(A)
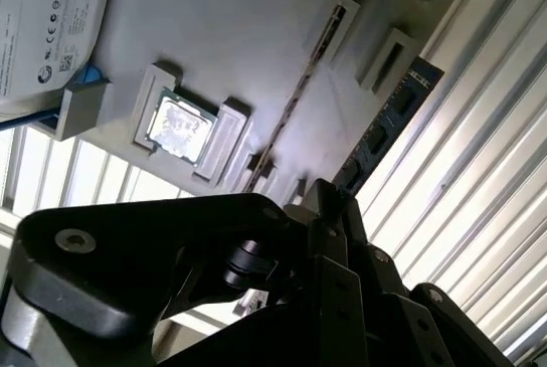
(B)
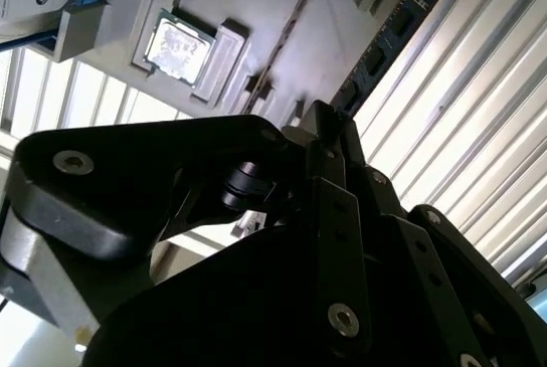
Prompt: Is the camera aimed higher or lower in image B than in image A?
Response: lower

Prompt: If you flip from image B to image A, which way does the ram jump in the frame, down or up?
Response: down

